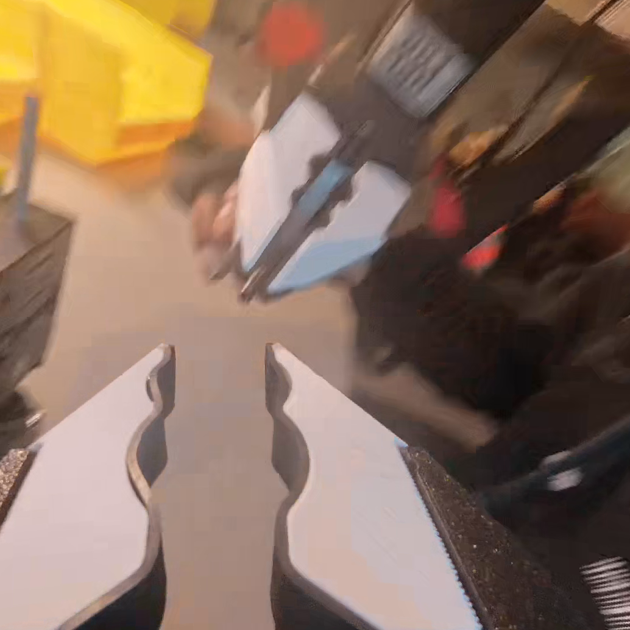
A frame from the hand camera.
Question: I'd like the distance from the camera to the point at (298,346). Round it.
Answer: It's 39 cm away.

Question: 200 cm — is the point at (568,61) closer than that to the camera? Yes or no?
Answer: no

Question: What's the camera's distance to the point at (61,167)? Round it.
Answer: That's 43 cm.

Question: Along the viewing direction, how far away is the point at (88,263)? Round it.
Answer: It's about 32 cm away.

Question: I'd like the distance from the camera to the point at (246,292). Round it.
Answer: 16 cm or so.

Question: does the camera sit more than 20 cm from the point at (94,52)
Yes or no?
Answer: yes

